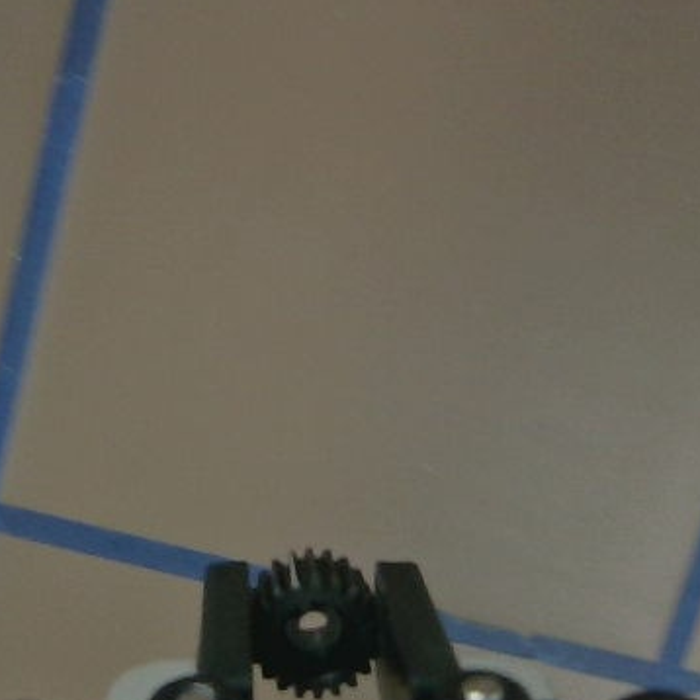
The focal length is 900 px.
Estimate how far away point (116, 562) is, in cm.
29.1
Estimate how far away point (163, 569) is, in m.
0.293
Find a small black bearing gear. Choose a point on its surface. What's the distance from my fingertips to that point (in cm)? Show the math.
Where the fingertips would meet: pixel (313, 625), depth: about 16.0 cm
Small black bearing gear: pixel (311, 603), depth: about 14.5 cm
Ahead = object depth - fingertip depth = 14.5 - 16.0 = -1.5 cm
Right of the fingertips: about -0.1 cm
Down from the fingertips: about -0.9 cm
Total distance = sqrt(ahead^2 + right^2 + down^2) = sqrt((-1.5)^2 + (-0.1)^2 + (-0.9)^2) = 1.8 cm
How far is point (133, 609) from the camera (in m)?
0.294
